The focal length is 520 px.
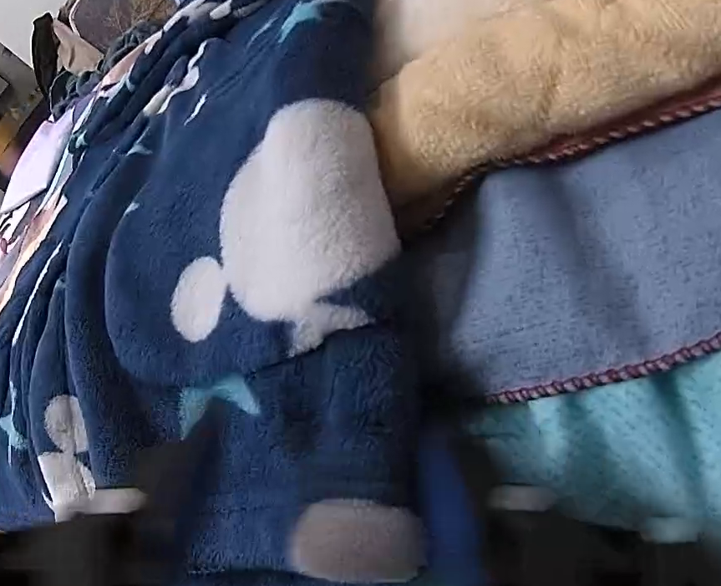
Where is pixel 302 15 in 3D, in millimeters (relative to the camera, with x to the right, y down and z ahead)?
(-19, -100, 167)

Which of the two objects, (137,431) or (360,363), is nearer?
(360,363)

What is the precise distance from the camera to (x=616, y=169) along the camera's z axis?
11.7 cm

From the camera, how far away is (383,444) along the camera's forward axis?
10.8 centimetres

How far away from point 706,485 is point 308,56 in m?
0.16

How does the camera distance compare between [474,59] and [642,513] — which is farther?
[474,59]

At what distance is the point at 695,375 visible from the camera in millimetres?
93

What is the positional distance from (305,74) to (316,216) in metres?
0.05

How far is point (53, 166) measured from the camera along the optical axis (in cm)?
98.9

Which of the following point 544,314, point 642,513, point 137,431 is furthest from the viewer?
point 137,431

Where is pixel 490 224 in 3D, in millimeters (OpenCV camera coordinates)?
(34, -18, 131)

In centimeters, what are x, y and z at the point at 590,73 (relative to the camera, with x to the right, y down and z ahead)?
(5.9, -5.4, 11.2)

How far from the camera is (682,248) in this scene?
100 mm

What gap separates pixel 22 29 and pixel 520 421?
7.580 feet

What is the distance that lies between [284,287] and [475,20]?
10.1 centimetres

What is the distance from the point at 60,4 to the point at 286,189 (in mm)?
2046

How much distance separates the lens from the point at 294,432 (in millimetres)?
117

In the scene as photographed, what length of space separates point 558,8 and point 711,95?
4.8 cm

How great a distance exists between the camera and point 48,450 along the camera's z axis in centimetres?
19.3

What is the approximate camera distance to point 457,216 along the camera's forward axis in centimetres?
13.9

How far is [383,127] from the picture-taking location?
14.0 centimetres

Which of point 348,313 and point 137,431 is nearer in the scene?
point 348,313

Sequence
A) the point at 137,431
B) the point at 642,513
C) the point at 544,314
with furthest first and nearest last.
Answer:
the point at 137,431, the point at 544,314, the point at 642,513
